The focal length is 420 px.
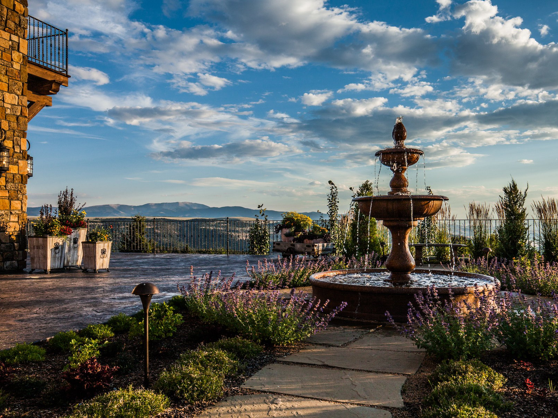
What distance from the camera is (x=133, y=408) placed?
262 centimetres

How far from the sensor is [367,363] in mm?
3662

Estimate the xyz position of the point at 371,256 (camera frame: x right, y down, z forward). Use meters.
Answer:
(2.20, 1.12, 9.81)

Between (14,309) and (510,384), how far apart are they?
20.5 feet

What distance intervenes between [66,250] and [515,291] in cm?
1051

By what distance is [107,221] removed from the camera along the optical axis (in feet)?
53.1

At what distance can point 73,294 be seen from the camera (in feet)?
23.7

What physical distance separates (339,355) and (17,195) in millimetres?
10266

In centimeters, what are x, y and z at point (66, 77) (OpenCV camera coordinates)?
(-650, -403, 1290)

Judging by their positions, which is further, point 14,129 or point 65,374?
point 14,129

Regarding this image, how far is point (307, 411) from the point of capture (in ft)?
8.90

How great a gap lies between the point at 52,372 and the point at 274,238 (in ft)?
49.3

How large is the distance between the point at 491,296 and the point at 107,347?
3.63 metres

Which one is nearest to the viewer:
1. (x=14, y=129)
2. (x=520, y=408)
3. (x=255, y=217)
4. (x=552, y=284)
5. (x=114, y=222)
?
(x=520, y=408)

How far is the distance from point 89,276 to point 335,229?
23.7ft

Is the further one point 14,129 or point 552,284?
point 14,129

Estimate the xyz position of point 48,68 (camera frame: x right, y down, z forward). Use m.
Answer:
(-6.79, -4.15, 12.46)

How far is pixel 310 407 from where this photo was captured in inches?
110

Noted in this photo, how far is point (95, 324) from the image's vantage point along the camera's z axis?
4.70 meters

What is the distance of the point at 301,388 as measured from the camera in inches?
121

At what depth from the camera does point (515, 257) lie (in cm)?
1028

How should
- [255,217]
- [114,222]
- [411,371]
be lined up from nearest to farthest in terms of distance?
[411,371]
[255,217]
[114,222]

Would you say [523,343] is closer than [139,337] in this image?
Yes
